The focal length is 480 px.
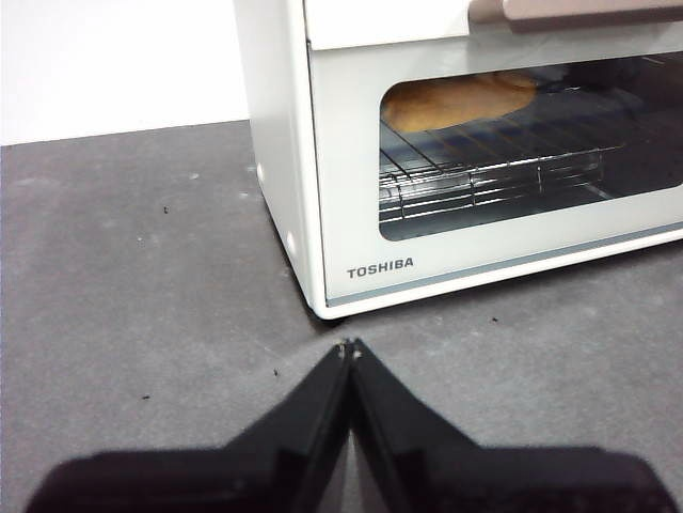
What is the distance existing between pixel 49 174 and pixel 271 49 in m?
0.436

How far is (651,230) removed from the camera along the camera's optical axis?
339 mm

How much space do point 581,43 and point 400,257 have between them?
0.465 ft

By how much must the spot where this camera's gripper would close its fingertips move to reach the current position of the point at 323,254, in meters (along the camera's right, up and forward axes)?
(-0.015, 0.031, 0.142)

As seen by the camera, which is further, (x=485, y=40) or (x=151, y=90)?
(x=151, y=90)

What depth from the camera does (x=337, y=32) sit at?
20.2cm

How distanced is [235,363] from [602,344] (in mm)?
226

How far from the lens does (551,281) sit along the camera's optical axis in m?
0.355

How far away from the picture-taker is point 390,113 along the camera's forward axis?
0.235 metres

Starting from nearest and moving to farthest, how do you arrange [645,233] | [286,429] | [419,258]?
1. [286,429]
2. [419,258]
3. [645,233]

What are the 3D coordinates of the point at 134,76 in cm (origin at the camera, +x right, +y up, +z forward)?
(-28.0, 23.6, 63.5)

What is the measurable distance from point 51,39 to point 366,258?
21.82 inches

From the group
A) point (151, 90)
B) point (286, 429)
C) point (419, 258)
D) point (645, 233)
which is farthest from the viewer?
point (151, 90)

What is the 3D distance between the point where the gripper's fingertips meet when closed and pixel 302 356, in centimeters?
18.2

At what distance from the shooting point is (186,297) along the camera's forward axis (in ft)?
1.159

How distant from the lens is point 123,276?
378mm

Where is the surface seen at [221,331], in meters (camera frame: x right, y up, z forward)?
(-0.085, -0.049, 0.322)

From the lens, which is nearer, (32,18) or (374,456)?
(374,456)

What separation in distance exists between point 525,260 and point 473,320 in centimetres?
5.2

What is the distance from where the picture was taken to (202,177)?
0.532m

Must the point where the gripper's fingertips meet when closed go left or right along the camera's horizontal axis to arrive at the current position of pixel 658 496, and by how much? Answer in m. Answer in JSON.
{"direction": "right", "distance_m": 0.032}

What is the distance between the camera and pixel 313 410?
90mm

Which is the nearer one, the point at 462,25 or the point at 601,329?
the point at 462,25

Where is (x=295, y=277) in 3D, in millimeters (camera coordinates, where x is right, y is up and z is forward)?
(-42, -15, 370)

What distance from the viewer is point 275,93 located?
252 millimetres

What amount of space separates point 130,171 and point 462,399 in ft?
1.496

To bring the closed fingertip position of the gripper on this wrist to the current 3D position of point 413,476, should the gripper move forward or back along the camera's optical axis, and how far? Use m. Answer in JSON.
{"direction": "back", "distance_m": 0.065}
